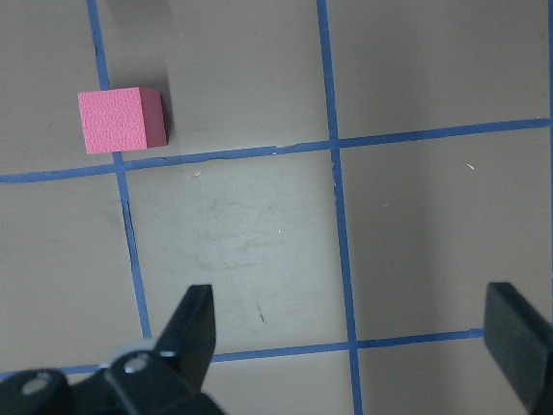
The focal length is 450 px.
What's the distance from my viewpoint to the pinkish-red block seen at (122, 119)?
(A) 432 mm
(B) 211 mm
(C) 885 mm
-> A
Ignore everything else; how wide is the pinkish-red block seen at (122, 119)?
(A) 79 mm
(B) 135 mm
-> A
